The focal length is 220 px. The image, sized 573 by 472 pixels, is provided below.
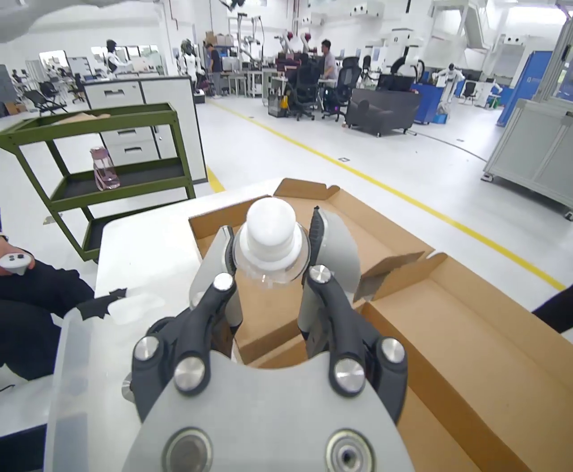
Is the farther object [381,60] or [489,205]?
[381,60]

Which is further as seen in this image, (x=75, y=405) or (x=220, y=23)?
(x=220, y=23)

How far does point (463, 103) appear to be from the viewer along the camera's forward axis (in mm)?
4361

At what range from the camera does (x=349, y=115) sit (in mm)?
3071

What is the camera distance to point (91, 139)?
278.9cm

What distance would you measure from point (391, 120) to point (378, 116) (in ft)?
0.578

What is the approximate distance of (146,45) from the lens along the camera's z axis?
15.518 feet

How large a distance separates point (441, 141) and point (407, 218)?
2.164 metres

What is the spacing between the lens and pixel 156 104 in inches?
43.29

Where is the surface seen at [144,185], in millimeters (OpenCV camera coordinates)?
(-661, -206, 1038)

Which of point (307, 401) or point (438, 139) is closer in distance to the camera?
point (307, 401)

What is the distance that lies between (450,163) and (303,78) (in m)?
2.479

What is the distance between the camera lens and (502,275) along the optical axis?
1.060 m

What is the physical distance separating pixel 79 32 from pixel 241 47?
3.630m

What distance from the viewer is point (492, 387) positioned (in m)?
0.230

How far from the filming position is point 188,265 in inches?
18.29

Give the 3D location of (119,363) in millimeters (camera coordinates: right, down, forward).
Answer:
(-246, 211, 315)
